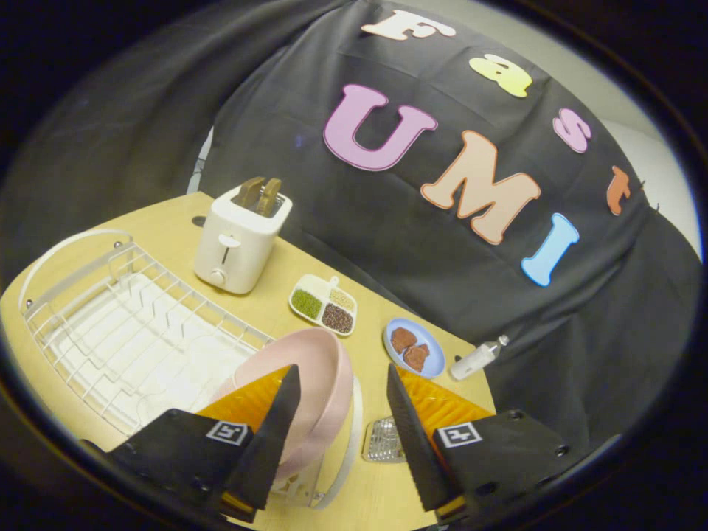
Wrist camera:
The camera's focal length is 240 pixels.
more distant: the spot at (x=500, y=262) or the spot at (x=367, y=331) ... The spot at (x=500, y=262)
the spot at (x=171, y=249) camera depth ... 452 millimetres
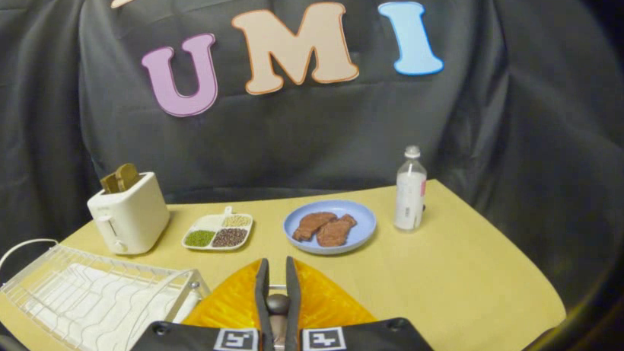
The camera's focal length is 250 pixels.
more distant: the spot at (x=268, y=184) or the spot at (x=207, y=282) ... The spot at (x=268, y=184)
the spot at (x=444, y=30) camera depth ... 614 millimetres
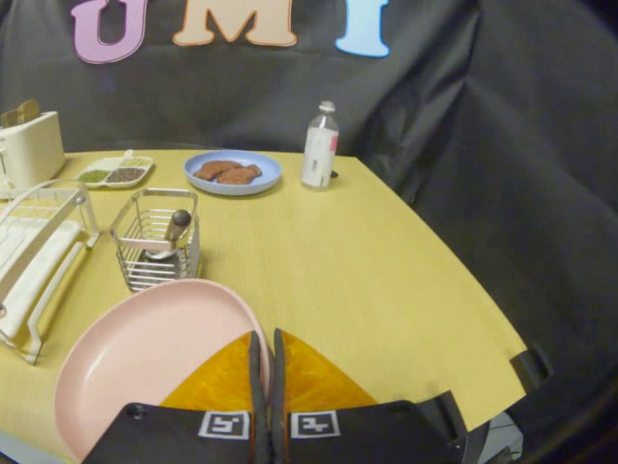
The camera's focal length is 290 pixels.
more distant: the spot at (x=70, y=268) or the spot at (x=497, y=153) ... The spot at (x=497, y=153)
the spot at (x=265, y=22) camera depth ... 583 millimetres
